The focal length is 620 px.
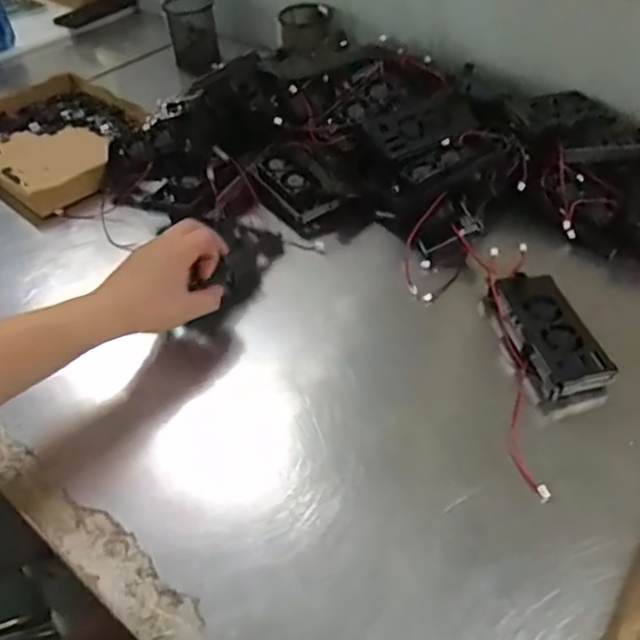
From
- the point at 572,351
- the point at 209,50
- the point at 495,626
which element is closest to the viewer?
the point at 495,626

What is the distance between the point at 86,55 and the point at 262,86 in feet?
1.852

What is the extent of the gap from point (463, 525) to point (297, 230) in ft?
1.345

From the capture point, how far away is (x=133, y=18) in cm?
124.4

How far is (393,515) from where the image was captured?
488mm

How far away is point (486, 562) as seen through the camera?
1.494 ft

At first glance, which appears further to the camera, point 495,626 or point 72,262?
point 72,262

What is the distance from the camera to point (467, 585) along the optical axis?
17.53 inches

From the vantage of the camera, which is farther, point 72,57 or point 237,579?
point 72,57

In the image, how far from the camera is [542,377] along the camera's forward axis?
559 millimetres

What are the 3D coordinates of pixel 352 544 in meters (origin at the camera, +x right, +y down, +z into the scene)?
(0.024, 0.171, 0.471)

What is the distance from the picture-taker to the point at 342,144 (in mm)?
758

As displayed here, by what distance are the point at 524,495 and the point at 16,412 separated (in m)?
0.456

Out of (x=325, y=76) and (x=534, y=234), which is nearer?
(x=534, y=234)

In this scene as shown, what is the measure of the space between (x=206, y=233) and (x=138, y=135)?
0.269m

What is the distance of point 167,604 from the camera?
1.440ft

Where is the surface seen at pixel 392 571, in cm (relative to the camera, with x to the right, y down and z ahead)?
(5.3, 18.5, 45.6)

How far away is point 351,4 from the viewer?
1098mm

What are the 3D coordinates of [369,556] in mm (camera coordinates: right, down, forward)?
(37, 177, 464)

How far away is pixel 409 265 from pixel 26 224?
0.476m

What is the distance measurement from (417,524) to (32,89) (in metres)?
0.918

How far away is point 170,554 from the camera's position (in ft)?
1.528

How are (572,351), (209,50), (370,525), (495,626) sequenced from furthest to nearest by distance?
1. (209,50)
2. (572,351)
3. (370,525)
4. (495,626)
